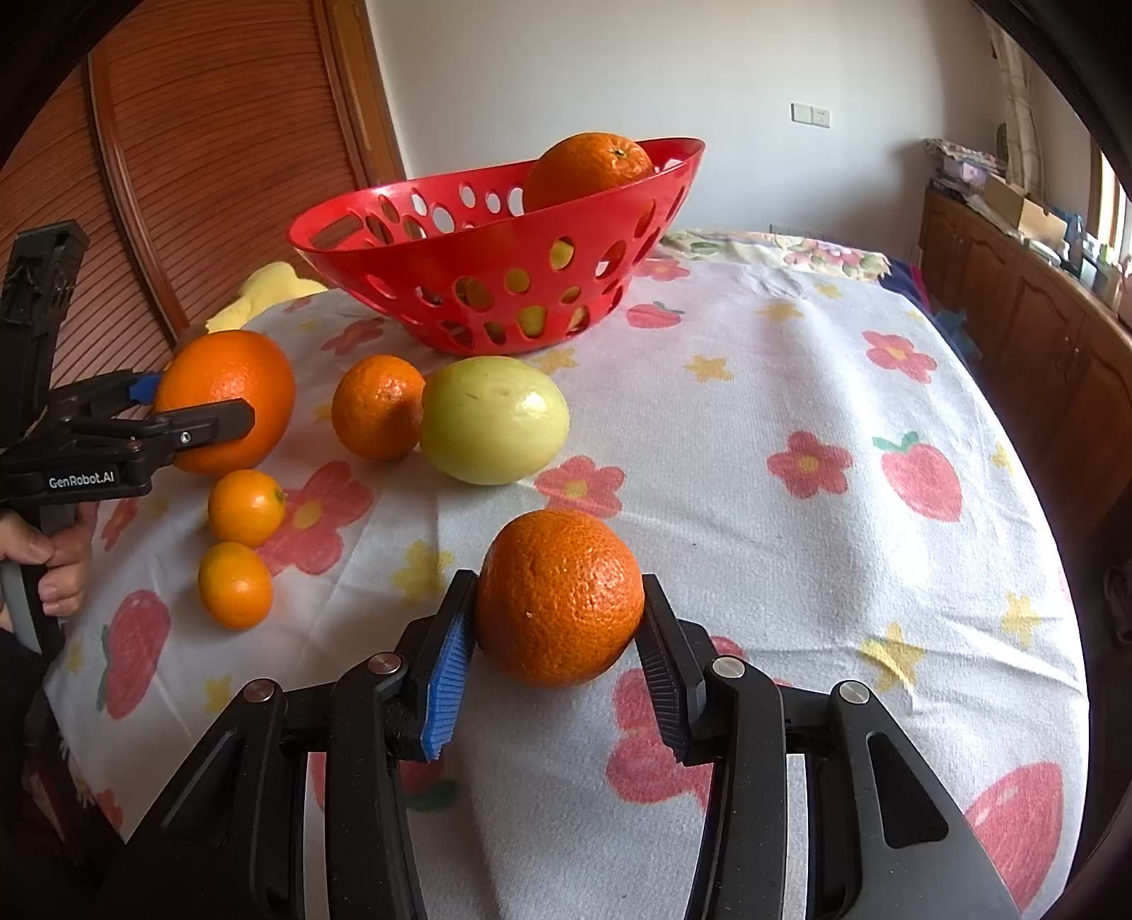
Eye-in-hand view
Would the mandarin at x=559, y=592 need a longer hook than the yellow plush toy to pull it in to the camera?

no

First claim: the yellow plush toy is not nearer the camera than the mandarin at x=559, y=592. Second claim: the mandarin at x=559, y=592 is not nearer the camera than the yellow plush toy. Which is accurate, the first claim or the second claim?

the first claim

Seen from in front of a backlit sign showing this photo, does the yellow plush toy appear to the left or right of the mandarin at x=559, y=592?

left

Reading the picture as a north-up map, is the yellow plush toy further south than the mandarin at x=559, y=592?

no

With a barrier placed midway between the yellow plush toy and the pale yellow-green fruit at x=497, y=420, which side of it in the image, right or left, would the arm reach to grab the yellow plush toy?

left

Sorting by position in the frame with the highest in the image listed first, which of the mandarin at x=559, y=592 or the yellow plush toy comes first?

the yellow plush toy

